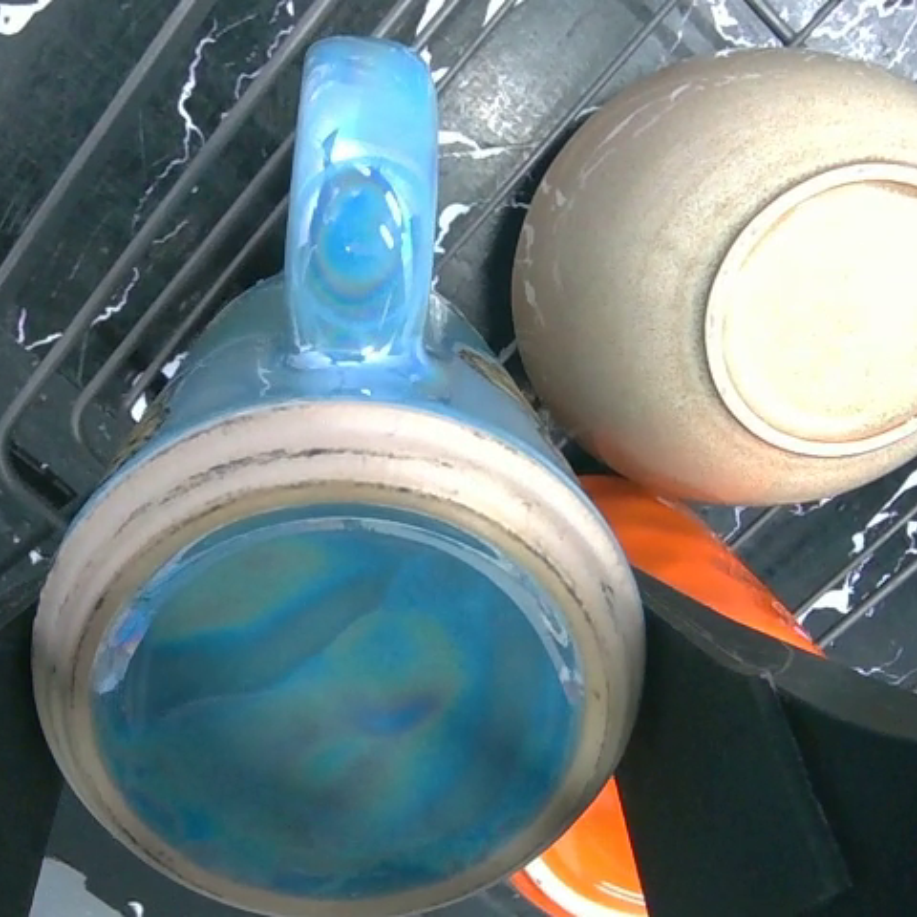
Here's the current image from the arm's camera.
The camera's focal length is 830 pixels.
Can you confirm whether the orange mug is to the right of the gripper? Yes.
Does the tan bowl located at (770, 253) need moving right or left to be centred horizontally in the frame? Left.
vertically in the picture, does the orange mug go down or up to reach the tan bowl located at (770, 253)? Up.
